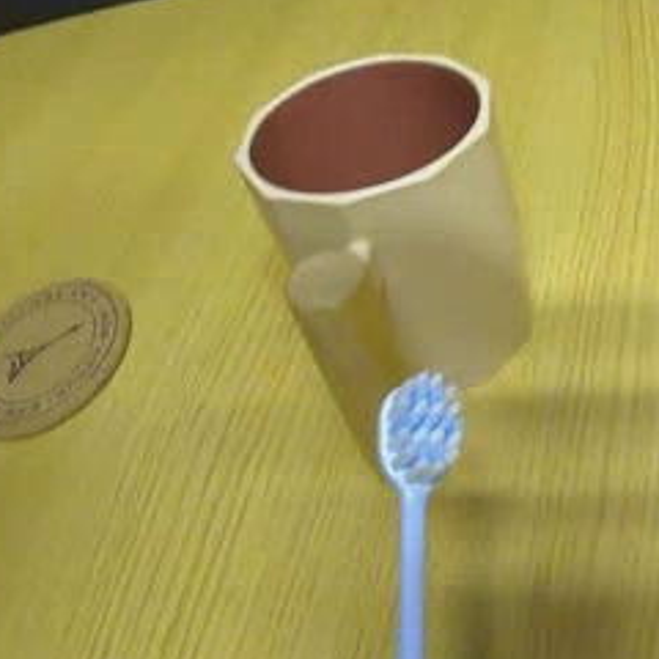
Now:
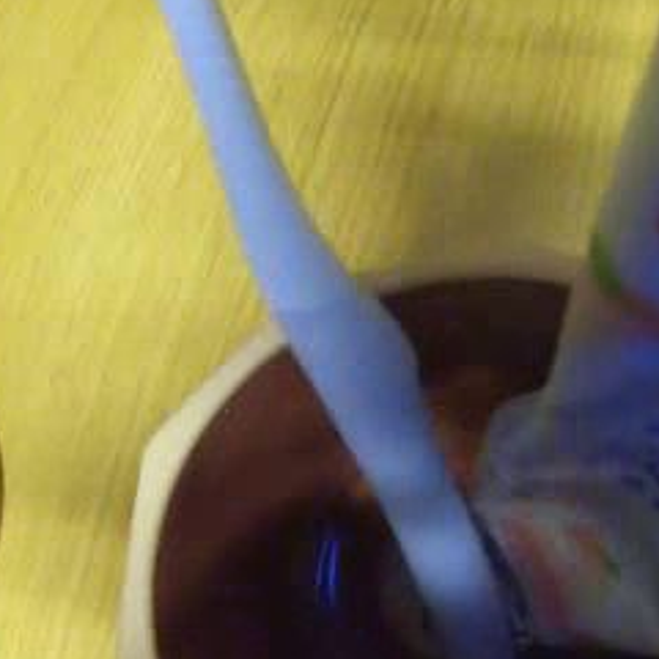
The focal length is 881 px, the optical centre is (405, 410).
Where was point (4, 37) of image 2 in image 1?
[142, 146]
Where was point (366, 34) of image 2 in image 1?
hidden
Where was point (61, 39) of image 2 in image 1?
[178, 143]
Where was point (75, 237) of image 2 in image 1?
[187, 220]
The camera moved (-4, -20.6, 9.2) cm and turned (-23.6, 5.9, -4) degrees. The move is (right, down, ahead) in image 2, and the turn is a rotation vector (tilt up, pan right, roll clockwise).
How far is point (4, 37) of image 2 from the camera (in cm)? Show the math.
Same point in image 1: (142, 146)
Lens distortion: too large to triangulate
Depth ≈ 24.1 cm
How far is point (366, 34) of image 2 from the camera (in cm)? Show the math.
Same point in image 1: hidden, so can't triangulate
Depth ≈ 22.1 cm
